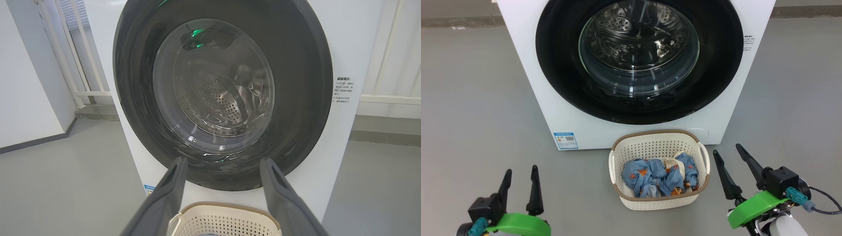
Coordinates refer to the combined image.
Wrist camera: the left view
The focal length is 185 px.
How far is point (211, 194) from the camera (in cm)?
55.1
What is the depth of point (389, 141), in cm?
101.4
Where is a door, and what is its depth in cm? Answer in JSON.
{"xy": [300, 91], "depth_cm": 31.4}
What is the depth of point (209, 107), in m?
0.475
